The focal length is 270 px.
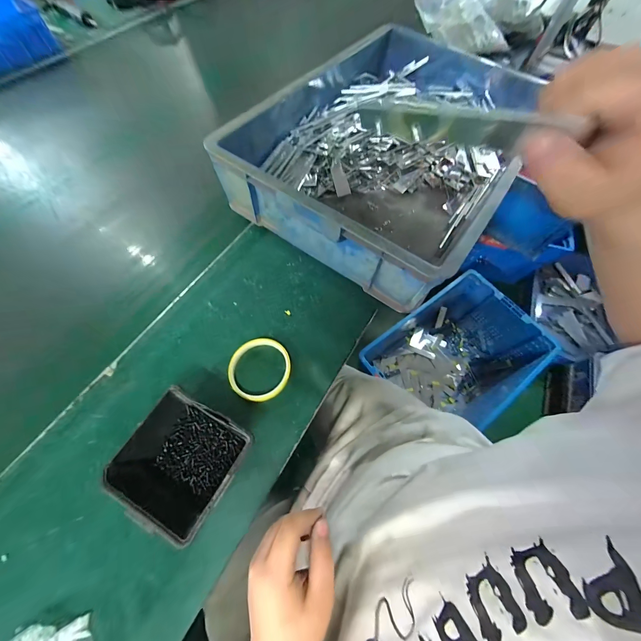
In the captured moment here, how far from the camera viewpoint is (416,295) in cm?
39.8

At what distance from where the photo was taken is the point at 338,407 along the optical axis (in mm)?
558

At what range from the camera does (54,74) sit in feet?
2.617

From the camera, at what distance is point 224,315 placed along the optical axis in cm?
43.7

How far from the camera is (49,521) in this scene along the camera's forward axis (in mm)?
313

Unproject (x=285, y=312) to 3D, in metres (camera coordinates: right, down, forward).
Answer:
(-0.058, -0.013, 0.447)

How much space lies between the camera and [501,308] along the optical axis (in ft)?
3.366

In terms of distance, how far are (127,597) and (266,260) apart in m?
0.461

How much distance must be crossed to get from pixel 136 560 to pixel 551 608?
38.3 cm

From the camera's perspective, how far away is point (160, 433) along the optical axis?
1.112 feet

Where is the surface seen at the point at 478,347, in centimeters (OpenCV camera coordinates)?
(70.1, 12.1, 120.8)

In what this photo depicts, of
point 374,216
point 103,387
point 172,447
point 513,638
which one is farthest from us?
point 374,216

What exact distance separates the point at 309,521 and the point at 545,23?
1.576m

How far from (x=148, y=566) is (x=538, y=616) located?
1.201 ft

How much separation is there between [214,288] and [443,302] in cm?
111.1

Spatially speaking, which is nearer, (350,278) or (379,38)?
(350,278)

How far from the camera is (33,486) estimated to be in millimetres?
324

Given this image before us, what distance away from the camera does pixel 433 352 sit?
3.841 feet

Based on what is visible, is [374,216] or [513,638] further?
[374,216]

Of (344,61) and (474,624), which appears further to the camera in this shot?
(344,61)

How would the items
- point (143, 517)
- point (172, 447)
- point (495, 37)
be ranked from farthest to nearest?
point (495, 37), point (172, 447), point (143, 517)

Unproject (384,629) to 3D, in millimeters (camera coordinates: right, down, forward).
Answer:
(52, 251, 220)

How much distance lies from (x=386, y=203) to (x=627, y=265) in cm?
40.9
